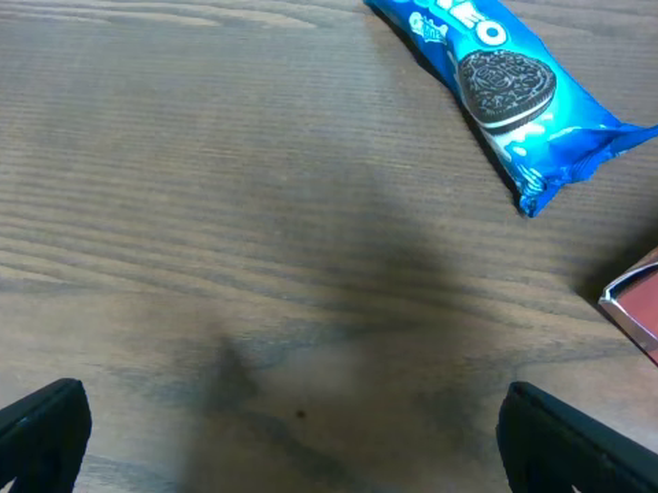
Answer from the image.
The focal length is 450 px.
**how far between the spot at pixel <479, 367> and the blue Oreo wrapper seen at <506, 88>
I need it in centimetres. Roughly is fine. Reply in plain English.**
It's about 12 cm.

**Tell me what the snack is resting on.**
The snack is resting on a brown wood-grain surface.

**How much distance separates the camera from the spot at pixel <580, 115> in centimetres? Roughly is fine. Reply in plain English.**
It's roughly 19 cm from the lens.

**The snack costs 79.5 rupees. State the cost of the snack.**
79.5 rupees

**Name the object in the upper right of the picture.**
It is a blue Oreo cookie packet.

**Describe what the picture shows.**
A blue Oreo packet and part of a reddish box-like object lie on a brown wood-grain surface, with two black gripper fingers at the bottom corners.

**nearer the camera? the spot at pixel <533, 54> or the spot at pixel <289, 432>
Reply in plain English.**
The spot at pixel <289, 432> is closer.

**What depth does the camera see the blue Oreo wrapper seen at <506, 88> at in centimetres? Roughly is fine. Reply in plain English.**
It's 20 cm away.

